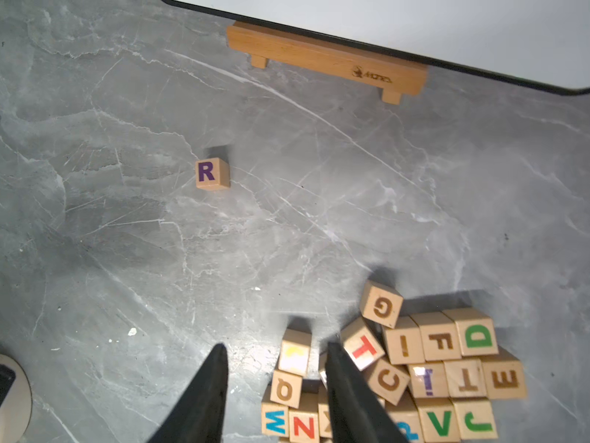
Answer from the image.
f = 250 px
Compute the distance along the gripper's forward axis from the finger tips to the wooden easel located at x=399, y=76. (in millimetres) 179mm.
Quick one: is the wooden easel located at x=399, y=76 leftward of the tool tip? No.
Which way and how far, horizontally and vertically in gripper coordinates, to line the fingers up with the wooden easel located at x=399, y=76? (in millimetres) Right: 110mm; up: 93mm.
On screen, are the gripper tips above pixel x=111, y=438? Yes.
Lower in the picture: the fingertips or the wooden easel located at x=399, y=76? The fingertips.
